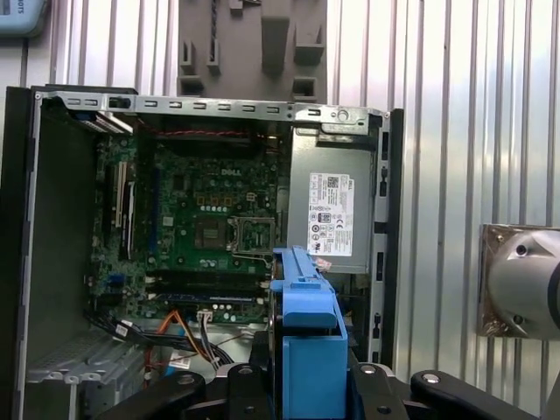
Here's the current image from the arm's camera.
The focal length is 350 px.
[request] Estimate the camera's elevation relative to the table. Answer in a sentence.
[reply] The camera is at 489 millimetres.
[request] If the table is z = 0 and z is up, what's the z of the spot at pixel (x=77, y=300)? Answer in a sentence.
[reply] Its height is 55 millimetres.
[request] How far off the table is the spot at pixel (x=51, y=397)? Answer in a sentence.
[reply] Its height is 158 millimetres.
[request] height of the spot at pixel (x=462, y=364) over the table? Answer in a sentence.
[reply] It's 0 millimetres up.
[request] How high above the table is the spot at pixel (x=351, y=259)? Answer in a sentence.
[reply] It's 163 millimetres up.
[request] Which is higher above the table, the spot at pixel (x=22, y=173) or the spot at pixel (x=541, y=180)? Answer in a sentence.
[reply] It's the spot at pixel (x=22, y=173).
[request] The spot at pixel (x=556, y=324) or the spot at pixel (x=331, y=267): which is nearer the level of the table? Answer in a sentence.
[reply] The spot at pixel (x=556, y=324) is lower.
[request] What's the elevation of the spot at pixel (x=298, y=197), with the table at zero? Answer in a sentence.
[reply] Its height is 162 millimetres.
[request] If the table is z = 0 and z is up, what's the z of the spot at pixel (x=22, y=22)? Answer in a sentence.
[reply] Its height is 36 millimetres.
